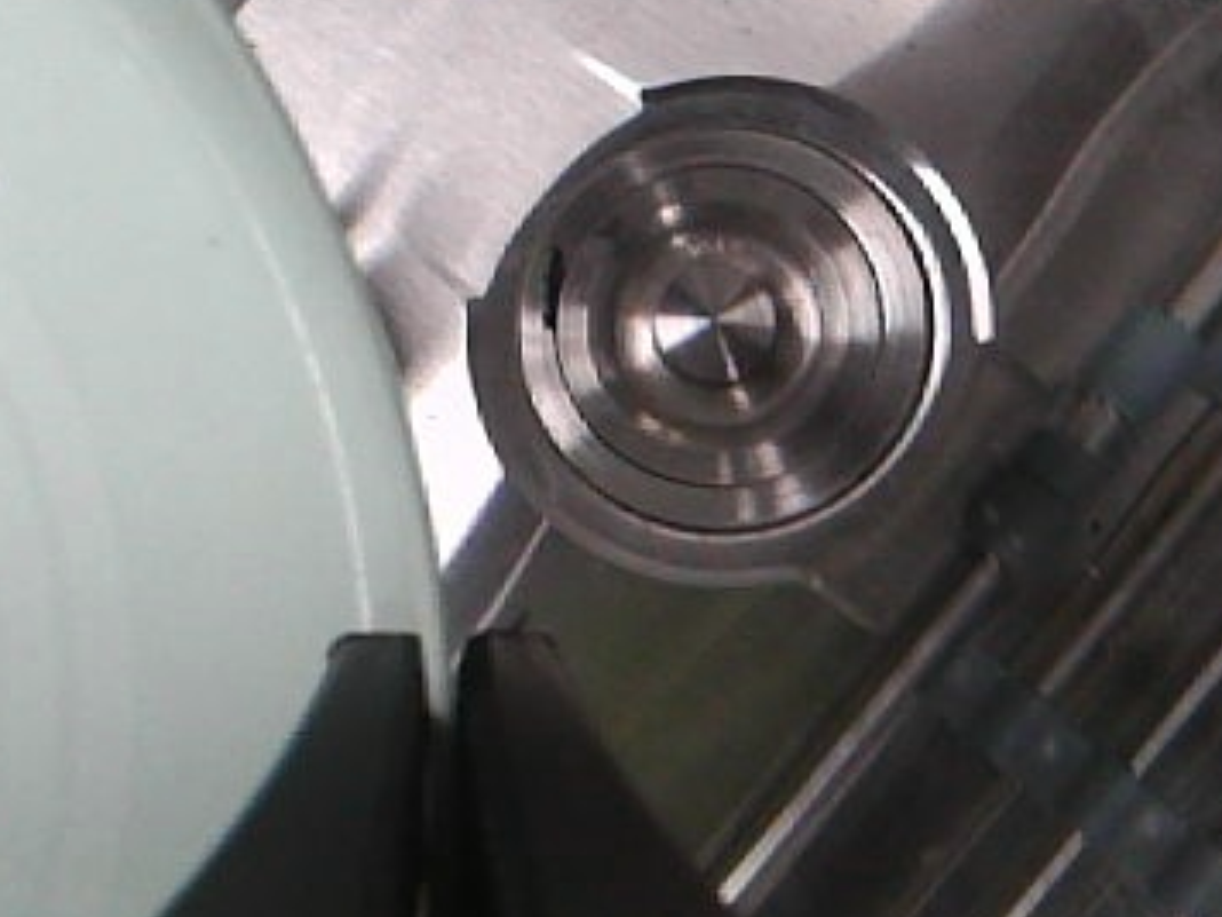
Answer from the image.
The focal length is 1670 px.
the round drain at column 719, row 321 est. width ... 11.8cm.
